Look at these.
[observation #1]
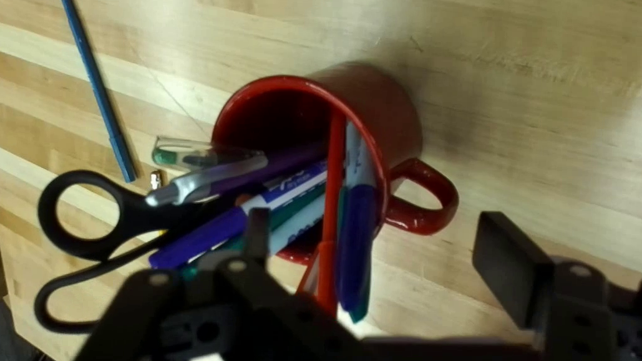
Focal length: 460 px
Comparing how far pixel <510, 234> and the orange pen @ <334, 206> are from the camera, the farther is the orange pen @ <334, 206>.
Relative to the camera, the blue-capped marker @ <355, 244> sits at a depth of 0.172m.
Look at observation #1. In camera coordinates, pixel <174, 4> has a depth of 0.299m.
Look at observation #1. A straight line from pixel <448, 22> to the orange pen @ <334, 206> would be 0.111m long.
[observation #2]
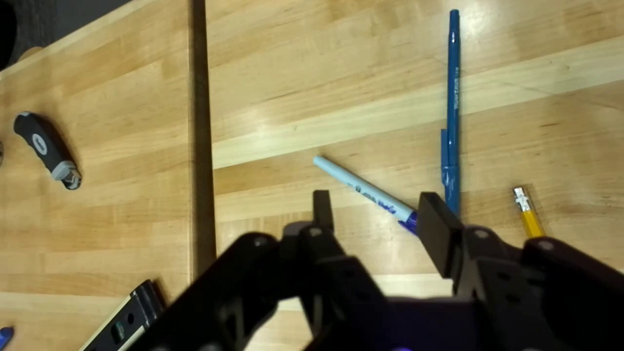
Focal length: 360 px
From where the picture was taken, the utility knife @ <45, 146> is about 0.462m away.
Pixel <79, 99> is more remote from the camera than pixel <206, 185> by 0.098m.
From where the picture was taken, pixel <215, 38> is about 0.369m away.
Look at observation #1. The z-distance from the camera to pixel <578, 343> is 0.088m.
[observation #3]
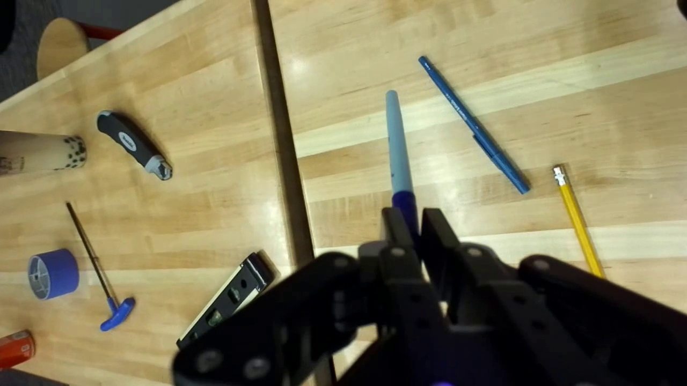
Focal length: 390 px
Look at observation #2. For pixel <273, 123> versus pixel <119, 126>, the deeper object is pixel <119, 126>.
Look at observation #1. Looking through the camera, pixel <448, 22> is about 0.232m away.
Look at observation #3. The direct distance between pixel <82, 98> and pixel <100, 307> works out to 0.365m.
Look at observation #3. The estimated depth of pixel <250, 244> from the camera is 0.507m.
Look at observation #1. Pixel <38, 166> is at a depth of 0.434m.
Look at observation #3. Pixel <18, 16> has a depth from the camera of 2.290m.
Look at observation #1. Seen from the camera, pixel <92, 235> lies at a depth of 0.434m.
